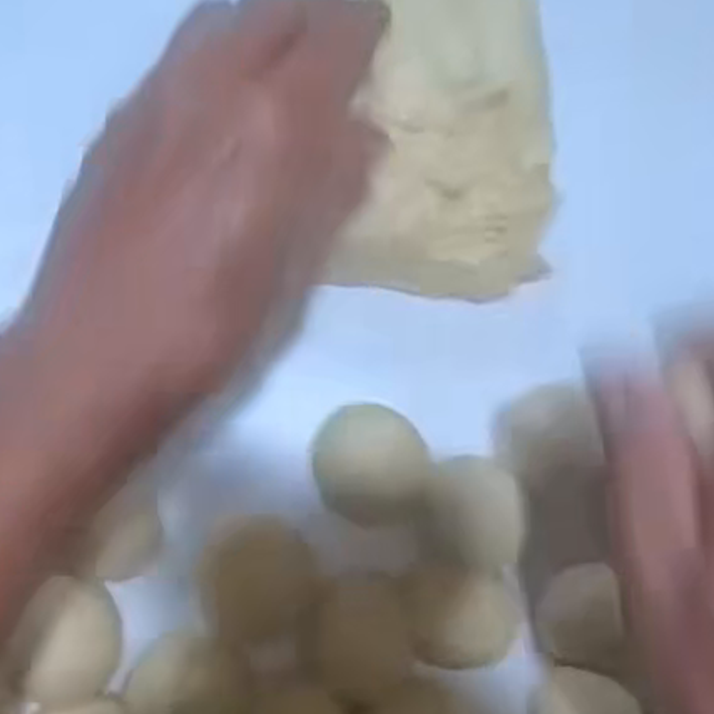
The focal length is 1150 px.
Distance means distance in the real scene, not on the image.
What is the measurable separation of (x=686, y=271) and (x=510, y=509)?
0.44 metres

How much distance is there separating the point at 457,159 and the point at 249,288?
0.516 feet

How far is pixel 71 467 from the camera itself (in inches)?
12.23

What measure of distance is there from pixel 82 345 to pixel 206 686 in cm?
18.7

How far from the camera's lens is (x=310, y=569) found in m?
0.45

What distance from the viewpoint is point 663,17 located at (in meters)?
0.81

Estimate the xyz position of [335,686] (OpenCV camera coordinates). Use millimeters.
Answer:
(-9, 132, 452)

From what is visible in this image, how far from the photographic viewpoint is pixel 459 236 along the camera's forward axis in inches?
18.48

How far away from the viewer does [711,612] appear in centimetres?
29.9

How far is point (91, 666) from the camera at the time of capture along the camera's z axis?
0.45m

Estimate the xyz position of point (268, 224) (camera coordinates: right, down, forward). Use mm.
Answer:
(-25, -37, 333)

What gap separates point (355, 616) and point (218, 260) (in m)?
0.18

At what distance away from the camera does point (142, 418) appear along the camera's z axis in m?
0.32

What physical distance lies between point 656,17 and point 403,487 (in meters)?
0.49

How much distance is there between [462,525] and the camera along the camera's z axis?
45.9 cm

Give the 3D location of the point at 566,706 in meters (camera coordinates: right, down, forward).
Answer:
(0.088, 0.146, 0.471)

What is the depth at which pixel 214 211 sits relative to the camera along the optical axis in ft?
1.06
